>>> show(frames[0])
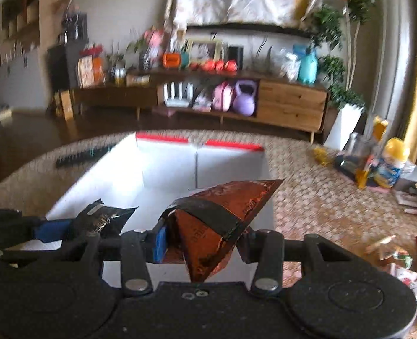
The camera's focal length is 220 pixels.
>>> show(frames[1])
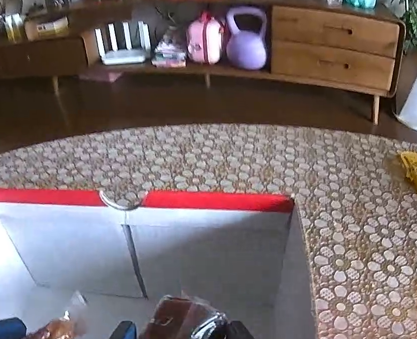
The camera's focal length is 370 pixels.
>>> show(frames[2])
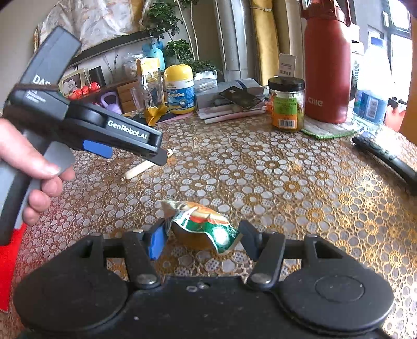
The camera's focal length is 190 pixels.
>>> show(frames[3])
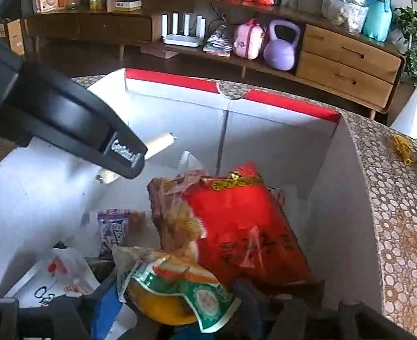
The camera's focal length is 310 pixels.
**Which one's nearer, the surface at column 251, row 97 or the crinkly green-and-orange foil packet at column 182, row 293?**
crinkly green-and-orange foil packet at column 182, row 293

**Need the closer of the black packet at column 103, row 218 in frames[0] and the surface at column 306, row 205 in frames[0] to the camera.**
black packet at column 103, row 218 in frames[0]

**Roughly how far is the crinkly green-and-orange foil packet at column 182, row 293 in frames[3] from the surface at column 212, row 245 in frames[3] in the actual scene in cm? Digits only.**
6.7

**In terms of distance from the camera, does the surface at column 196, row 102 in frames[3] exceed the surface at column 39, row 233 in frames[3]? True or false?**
true

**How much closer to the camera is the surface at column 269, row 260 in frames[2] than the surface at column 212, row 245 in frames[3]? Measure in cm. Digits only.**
10.9

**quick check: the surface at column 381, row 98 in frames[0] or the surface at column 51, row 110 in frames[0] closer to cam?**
surface at column 381, row 98 in frames[0]

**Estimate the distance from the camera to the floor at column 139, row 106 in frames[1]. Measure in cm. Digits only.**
158.7

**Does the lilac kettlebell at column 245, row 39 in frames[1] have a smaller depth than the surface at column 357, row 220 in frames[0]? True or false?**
false

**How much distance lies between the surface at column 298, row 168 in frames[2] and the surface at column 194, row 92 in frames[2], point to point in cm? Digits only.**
28.9

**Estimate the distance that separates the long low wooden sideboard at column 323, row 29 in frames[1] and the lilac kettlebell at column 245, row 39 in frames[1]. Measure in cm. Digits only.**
30.8

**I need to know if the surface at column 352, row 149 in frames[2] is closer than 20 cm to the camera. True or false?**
false

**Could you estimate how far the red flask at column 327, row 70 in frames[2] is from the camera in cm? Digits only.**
25.3

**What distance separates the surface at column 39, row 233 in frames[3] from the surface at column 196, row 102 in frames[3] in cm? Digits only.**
17.3

